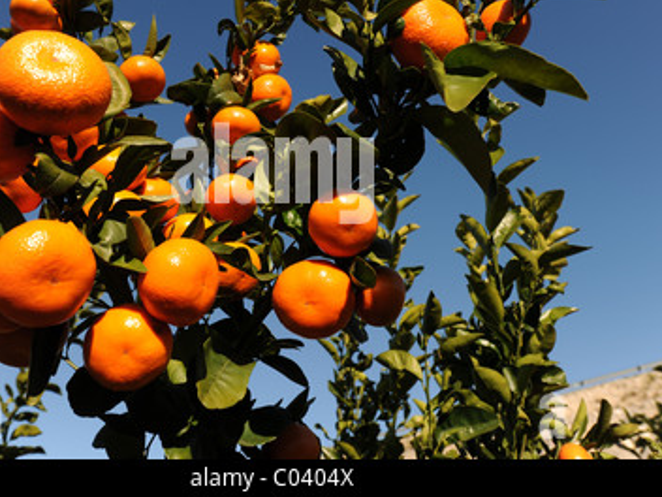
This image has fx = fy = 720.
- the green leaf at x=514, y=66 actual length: 74 mm.
